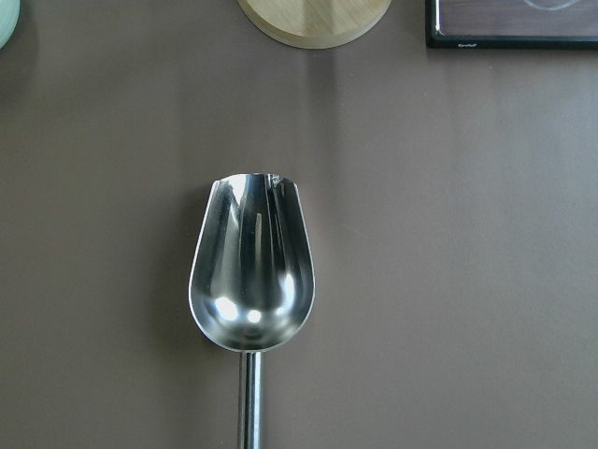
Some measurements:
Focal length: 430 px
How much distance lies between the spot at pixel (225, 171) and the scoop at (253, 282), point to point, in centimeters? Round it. 10
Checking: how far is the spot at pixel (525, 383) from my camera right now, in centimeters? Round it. 36
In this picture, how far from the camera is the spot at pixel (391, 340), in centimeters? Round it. 37
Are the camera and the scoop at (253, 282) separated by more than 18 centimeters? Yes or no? Yes
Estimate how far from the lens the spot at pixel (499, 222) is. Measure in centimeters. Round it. 37
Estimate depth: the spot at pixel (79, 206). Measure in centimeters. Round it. 37
